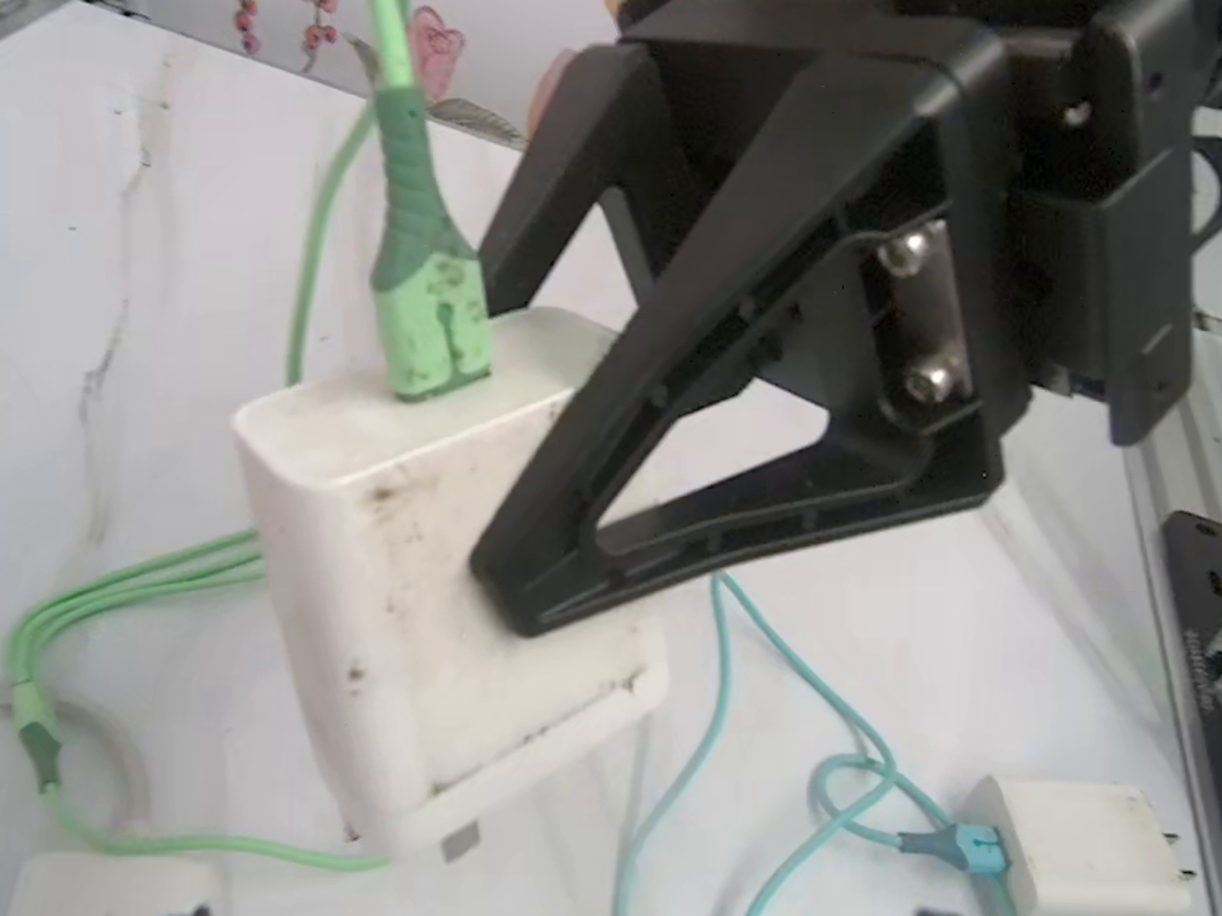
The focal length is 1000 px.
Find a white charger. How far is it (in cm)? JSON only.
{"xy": [389, 535], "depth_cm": 11.5}
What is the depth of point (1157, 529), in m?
0.51
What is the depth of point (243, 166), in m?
0.57
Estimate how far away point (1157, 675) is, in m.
0.44
